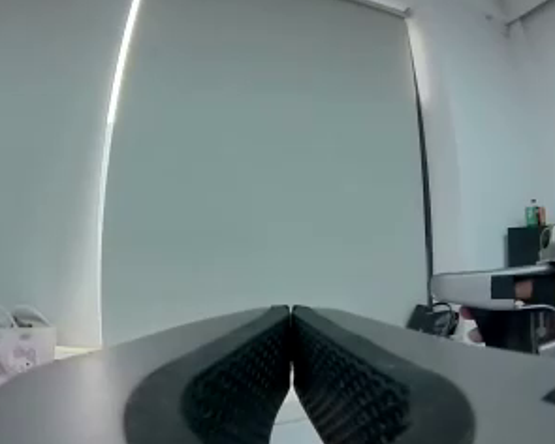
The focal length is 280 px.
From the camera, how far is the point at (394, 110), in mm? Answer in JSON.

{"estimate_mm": 1523}

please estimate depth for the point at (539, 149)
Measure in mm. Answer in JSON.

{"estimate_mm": 1570}

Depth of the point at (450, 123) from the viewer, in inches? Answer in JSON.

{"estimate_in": 55.0}

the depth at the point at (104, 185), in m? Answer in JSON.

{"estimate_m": 1.148}

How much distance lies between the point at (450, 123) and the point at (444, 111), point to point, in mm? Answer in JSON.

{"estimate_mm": 87}

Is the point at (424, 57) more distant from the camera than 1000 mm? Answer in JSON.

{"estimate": true}

